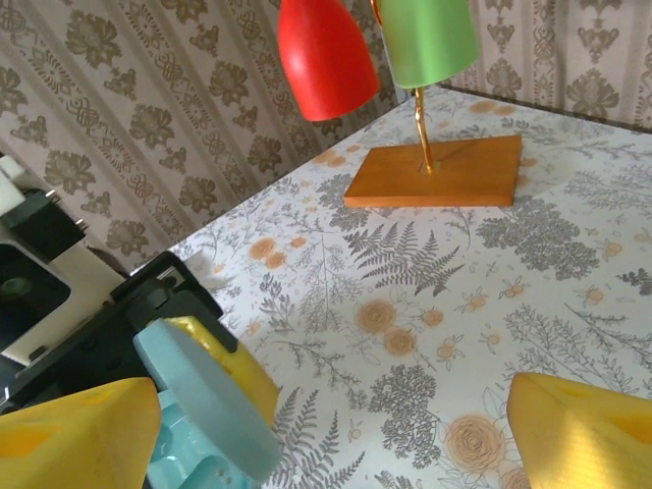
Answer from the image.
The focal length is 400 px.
In this image, the depth of pixel (381,168) is roughly 22.1 inches.
In camera coordinates, pixel (503,289) has a depth of 14.7 inches.
By my estimate, pixel (567,192) is 17.0 inches from the camera.
From where the picture was taken, pixel (505,108) is about 23.6 inches away.
The 3D distance between pixel (503,289) and pixel (567,192) comes to 6.0 inches.
From the camera's viewpoint, the closer of pixel (406,205) and pixel (6,246) is pixel (6,246).
Relative to the camera, pixel (59,400) sits at a depth of 3.1 inches.
Pixel (6,246) and pixel (381,168) are 19.0 inches apart.
